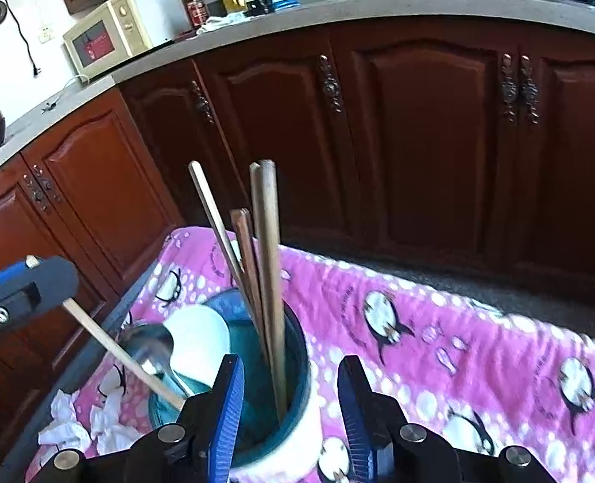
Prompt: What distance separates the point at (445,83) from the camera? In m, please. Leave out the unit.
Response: 0.644

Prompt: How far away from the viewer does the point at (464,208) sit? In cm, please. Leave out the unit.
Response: 82.7

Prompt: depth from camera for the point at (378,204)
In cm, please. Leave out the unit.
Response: 95.4

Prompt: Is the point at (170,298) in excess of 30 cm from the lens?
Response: yes

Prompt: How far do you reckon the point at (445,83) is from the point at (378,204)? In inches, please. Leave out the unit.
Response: 15.7

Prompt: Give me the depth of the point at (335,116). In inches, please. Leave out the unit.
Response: 32.6

